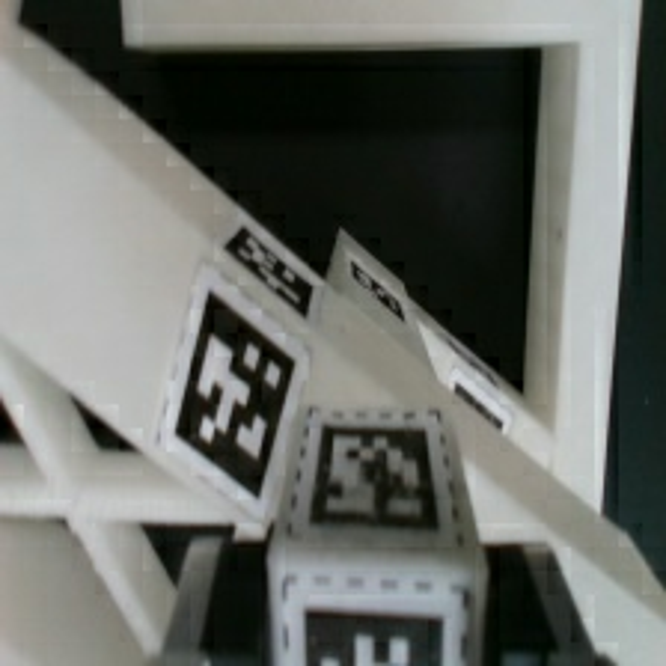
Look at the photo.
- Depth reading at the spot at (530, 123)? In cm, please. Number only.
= 19.2
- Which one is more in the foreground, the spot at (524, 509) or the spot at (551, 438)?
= spot at (524, 509)
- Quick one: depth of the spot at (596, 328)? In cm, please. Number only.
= 17.3
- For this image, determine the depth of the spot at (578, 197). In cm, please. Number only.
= 16.6
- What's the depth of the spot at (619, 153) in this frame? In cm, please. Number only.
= 16.4
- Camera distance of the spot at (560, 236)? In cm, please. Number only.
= 17.4
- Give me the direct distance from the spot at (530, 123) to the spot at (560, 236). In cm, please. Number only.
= 3.3
